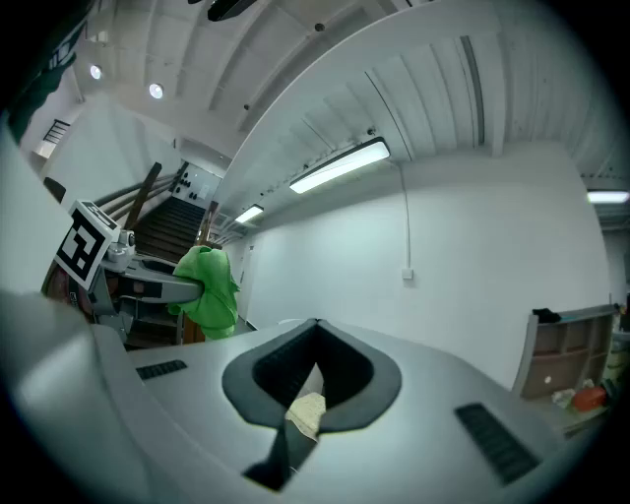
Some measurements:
the cloth near (x=207, y=290) depth value:
0.16 meters
depth at the point at (x=359, y=275):
1.43 meters
true distance the cloth near (x=207, y=290) to the point at (x=261, y=178):
2.33 meters
